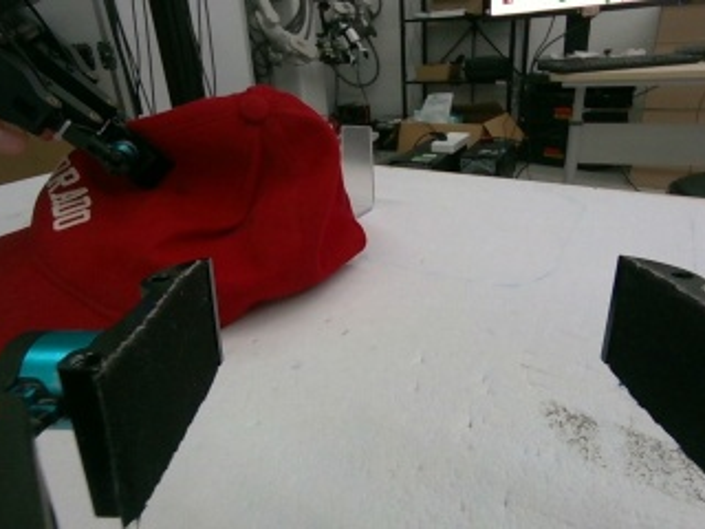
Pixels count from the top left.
Report the depth value at the point at (155, 369). (in m) Number only.
0.08
Find the depth of the point at (659, 120). (in m) Number only.
2.11
How far is the point at (190, 58) from where the picture was taken? (in m) Number only.
1.32
Which one is more distant from the lens: the point at (265, 67) or the point at (27, 168)?
point at (265, 67)
Using depth, how far is the point at (633, 393) from the point at (155, 369)? (in m) Number only.
0.09
I'd like the distance from the camera to the point at (287, 45). (in m) Number only.
2.66
From the camera, how far is the point at (633, 393)? (in m) Number only.
0.09
What distance is there between the point at (265, 67) and the point at (287, 45)? (in m) Number only.
0.21
